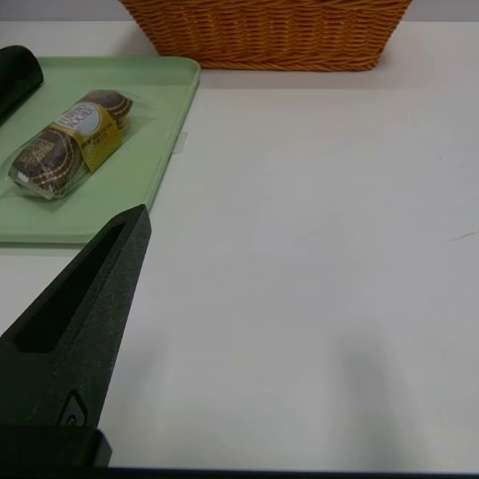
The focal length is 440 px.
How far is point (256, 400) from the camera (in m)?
0.19
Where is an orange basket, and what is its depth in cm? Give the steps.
Pixel: (255, 30)
Edges: (143, 30), (393, 30)
Apparent size = 393 − 143 = 250 px
Real size ≈ 23.9 cm
Depth = focal length × real size ÷ apparent size = 440 × 23.9 ÷ 250 = 42.1 cm
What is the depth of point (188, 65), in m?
0.44
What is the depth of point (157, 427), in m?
0.19
